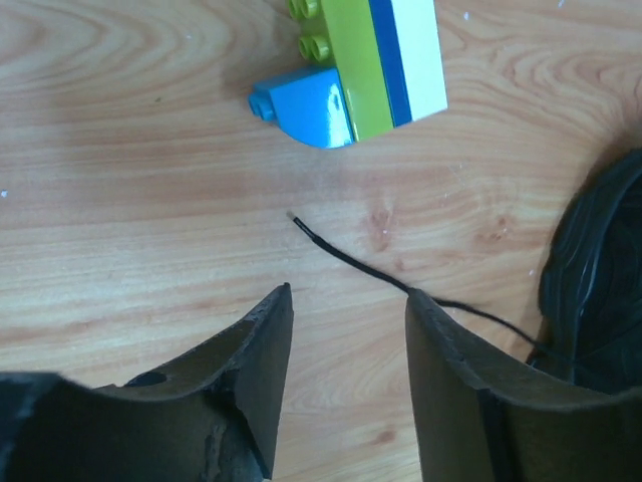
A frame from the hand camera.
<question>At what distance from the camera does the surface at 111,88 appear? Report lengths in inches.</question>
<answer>Estimated at 6.9 inches.</answer>
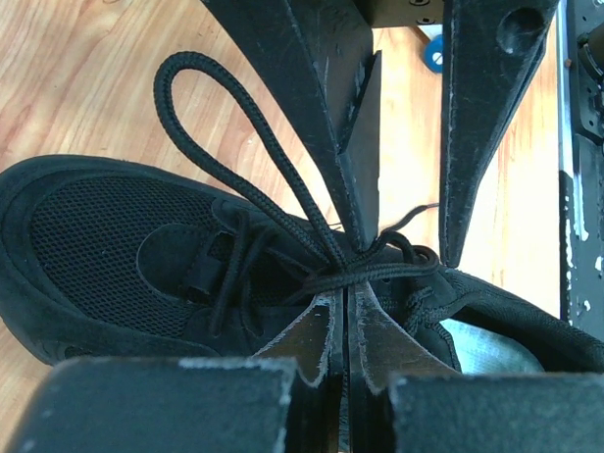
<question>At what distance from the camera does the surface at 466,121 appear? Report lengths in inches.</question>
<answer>Estimated at 3.8 inches.</answer>
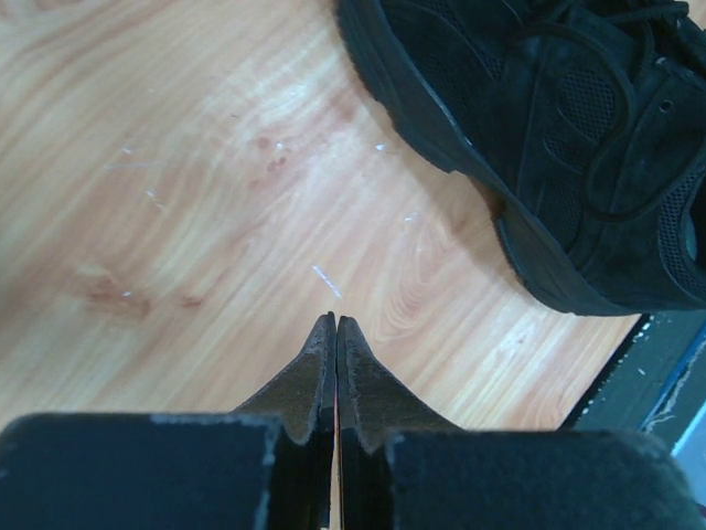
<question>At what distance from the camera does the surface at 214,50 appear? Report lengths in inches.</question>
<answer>Estimated at 7.7 inches.</answer>
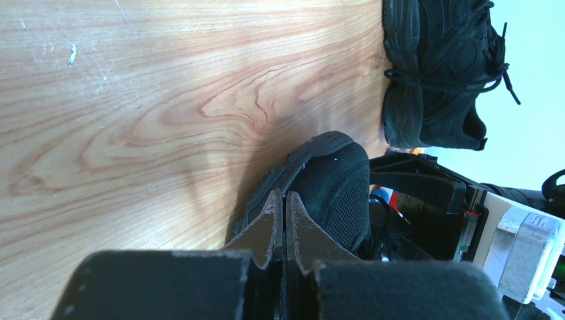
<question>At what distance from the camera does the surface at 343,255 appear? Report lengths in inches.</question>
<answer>Estimated at 2.9 inches.</answer>
